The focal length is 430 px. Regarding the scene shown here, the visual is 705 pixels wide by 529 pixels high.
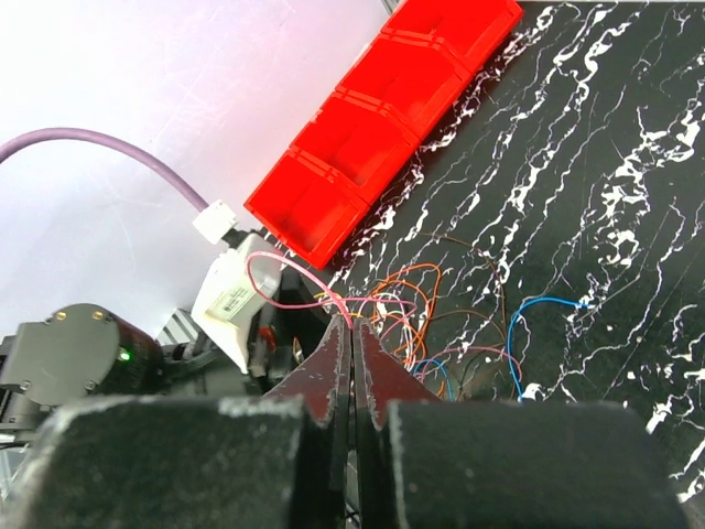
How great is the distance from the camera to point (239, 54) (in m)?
0.70

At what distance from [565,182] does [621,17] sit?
25.5cm

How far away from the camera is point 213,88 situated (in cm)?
69.3

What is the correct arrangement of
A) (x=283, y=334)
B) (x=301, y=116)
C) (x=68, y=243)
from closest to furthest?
(x=283, y=334), (x=68, y=243), (x=301, y=116)

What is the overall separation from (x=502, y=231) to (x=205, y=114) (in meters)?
0.51

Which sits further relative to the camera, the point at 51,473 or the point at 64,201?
the point at 64,201

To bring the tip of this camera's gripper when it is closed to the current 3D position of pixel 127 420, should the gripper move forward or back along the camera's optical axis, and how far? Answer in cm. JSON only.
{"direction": "back", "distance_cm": 11.6}

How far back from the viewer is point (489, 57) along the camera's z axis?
65.9 centimetres

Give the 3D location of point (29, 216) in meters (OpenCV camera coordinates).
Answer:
(-0.467, -0.075, 0.608)

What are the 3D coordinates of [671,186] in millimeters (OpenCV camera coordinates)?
(333, -87, 452)

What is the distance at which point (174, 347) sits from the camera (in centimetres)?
29.9

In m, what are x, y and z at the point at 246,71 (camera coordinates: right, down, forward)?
(-0.185, -0.330, 0.715)

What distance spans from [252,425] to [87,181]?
0.73 meters

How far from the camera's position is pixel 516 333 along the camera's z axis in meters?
0.48

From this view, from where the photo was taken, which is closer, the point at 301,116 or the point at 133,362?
the point at 133,362

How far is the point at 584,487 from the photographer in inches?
1.18

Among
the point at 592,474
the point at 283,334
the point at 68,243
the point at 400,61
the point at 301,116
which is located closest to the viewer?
the point at 592,474

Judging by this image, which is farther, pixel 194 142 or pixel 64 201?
pixel 194 142

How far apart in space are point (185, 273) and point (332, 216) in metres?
0.31

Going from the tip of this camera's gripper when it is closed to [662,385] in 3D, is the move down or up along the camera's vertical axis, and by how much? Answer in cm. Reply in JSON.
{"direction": "down", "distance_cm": 8.6}

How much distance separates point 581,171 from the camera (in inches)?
20.10

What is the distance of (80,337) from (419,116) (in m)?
0.53

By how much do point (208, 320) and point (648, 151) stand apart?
1.637 feet

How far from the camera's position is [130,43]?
59.7cm

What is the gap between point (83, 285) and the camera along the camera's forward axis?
27.30 inches

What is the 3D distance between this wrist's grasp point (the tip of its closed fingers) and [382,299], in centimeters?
43.7

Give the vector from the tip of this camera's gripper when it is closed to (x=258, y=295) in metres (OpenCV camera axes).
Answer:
(-0.056, -0.004, 0.102)
